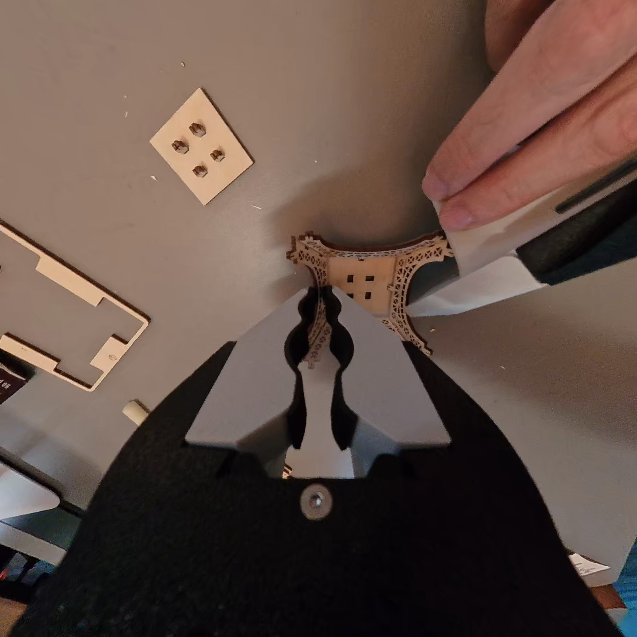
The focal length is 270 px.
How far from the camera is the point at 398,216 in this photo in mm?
135

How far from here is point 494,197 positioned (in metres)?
0.085

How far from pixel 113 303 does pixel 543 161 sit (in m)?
0.208

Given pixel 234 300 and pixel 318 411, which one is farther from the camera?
pixel 318 411

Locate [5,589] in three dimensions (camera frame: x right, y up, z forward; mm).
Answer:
(-1794, -1554, 1533)

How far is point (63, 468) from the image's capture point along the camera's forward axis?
0.257 metres

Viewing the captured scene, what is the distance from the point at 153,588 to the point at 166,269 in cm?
14.3

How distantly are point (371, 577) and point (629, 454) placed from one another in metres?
0.345

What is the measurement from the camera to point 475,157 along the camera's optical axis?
0.079 m

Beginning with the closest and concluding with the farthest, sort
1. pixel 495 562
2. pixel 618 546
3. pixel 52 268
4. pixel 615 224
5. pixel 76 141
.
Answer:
pixel 495 562 < pixel 615 224 < pixel 76 141 < pixel 52 268 < pixel 618 546

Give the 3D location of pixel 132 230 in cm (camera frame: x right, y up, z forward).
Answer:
(-9.7, 4.6, 13.9)

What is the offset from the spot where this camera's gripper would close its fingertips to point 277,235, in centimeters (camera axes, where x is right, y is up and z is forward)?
(-2.1, 2.9, -1.2)

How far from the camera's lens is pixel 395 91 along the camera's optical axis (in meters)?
0.110

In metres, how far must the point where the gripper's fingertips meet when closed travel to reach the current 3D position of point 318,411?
0.107

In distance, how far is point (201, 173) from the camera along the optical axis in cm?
12.1

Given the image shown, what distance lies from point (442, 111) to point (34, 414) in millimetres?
343

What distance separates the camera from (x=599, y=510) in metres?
0.293

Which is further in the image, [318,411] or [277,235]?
[318,411]

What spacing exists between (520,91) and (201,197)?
0.404 feet

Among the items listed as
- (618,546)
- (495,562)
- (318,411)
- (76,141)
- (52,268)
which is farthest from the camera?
(618,546)

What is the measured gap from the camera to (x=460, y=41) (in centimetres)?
10.2

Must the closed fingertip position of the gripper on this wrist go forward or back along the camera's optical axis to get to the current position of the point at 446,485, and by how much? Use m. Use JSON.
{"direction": "back", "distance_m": 0.096}

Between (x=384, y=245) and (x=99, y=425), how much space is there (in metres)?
0.265

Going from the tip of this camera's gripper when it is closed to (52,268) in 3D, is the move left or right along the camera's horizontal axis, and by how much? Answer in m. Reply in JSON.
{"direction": "left", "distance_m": 0.146}

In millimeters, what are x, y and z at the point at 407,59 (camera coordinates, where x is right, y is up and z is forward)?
(35, 101, 105)

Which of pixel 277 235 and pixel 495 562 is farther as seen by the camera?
pixel 277 235

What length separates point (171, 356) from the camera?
0.604 feet
